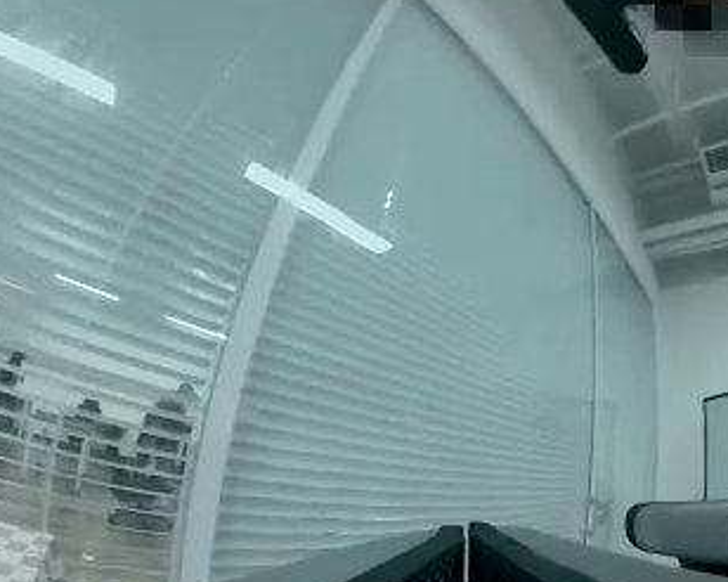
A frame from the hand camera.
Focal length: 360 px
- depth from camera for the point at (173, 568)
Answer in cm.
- Around 34.8 cm.
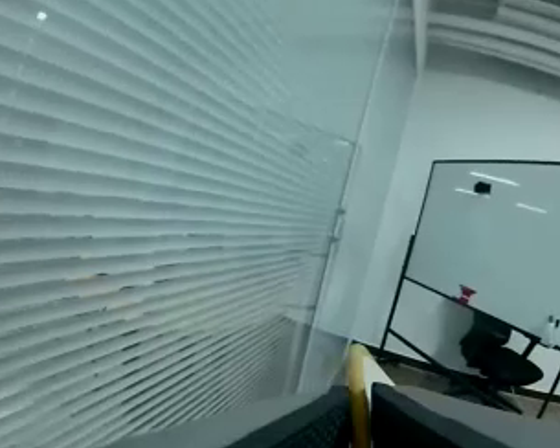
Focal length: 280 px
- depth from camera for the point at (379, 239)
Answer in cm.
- Around 227.2 cm.
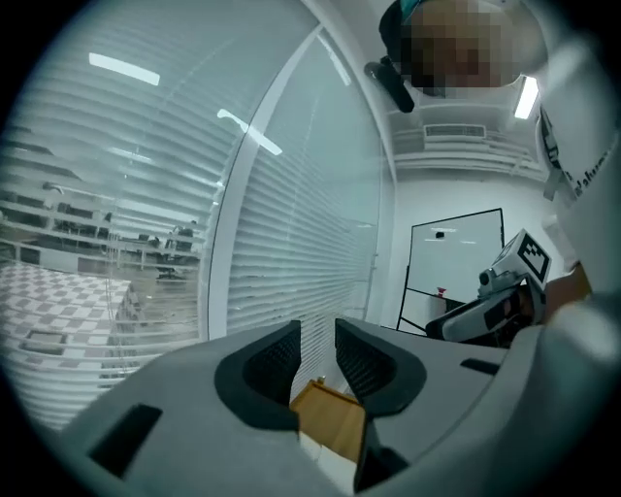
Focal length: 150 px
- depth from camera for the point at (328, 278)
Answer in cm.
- Around 61.0 cm.
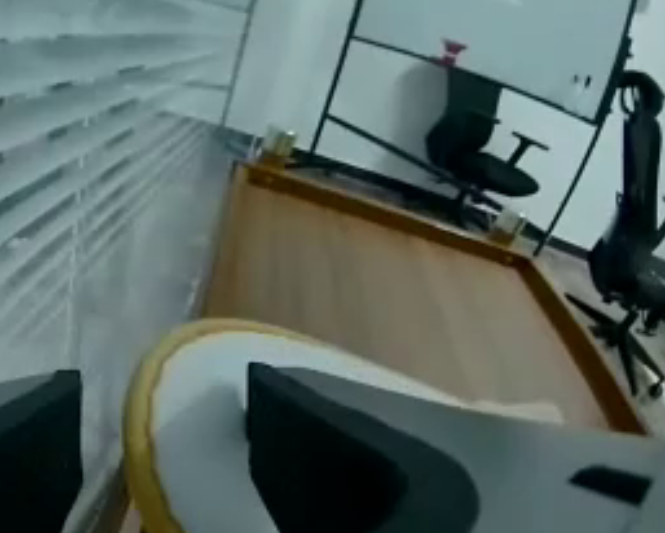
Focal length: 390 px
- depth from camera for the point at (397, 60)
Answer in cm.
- Around 234.2 cm.
